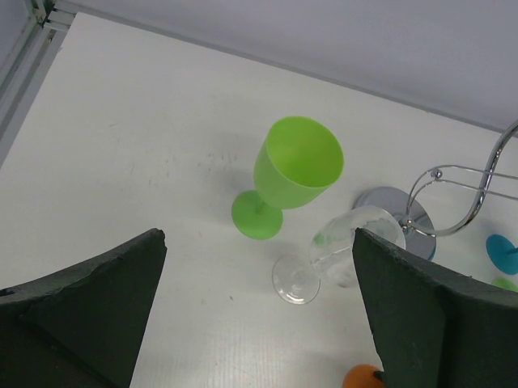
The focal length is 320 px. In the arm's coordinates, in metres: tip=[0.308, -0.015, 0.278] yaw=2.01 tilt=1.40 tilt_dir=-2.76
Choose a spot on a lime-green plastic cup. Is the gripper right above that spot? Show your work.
Lime-green plastic cup: pixel (299, 162)
Going straight down, the gripper lands at: (190, 317)
Offset right in the image ≈ 0.093 m
Offset up in the image ≈ 0.161 m
Image right, in the arm's axes = (cos(yaw), sin(yaw)) = (cos(2.01), sin(2.01)) = (-0.425, 0.905)
Image up, in the arm's axes = (-sin(yaw), cos(yaw)) = (-0.905, -0.425)
Move = offset right × image right + offset up × image up = 0.093 × (-0.425, 0.905) + 0.161 × (-0.905, -0.425) = (-0.185, 0.016) m
Goal = tip + move = (0.308, -0.015) + (-0.185, 0.016) = (0.123, 0.001) m
Distance to move = √((-0.185)² + 0.016²) = 0.186 m
Lined up (within 0.02 m)? 0.186 ≥ 0.02, so no
